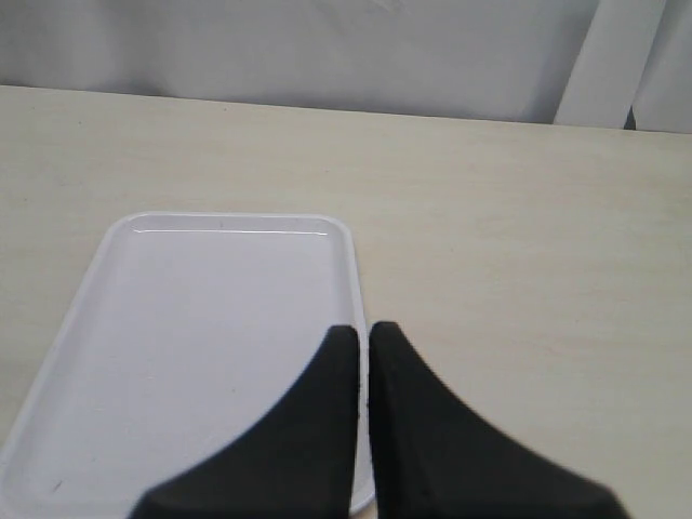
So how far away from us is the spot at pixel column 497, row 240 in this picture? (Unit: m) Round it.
Approx. 0.49 m.

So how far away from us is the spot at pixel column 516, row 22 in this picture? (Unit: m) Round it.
Approx. 0.64 m.

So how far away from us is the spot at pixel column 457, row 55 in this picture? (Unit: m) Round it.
Approx. 0.67 m.

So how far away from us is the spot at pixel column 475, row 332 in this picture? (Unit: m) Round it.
Approx. 0.39 m.

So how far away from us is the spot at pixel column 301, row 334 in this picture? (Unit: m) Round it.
Approx. 0.38 m.

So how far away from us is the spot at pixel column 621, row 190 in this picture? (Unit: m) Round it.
Approx. 0.58 m.

